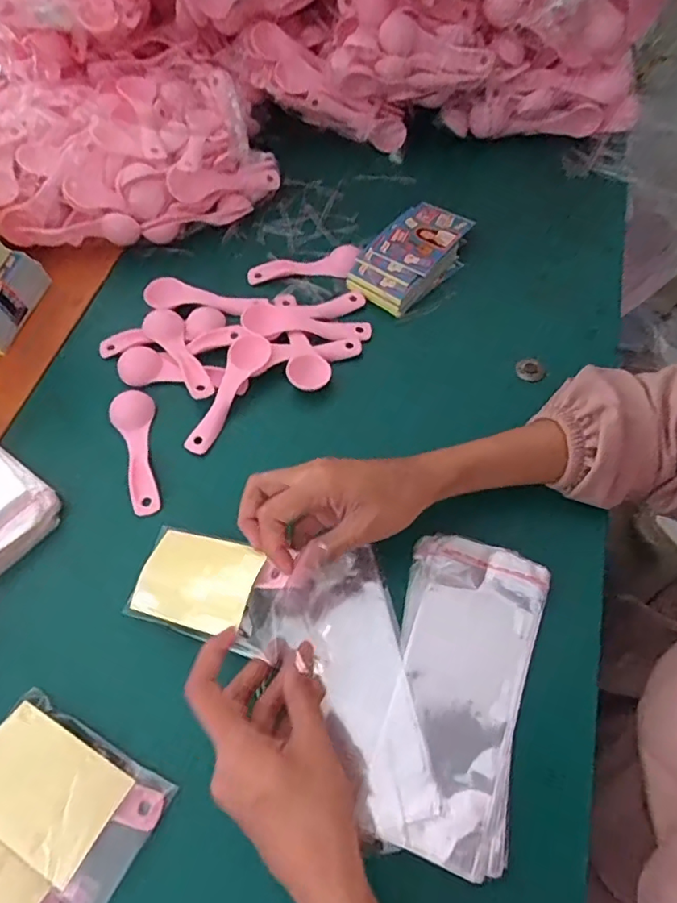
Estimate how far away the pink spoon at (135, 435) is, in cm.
44.5
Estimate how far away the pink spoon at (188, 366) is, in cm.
48.4
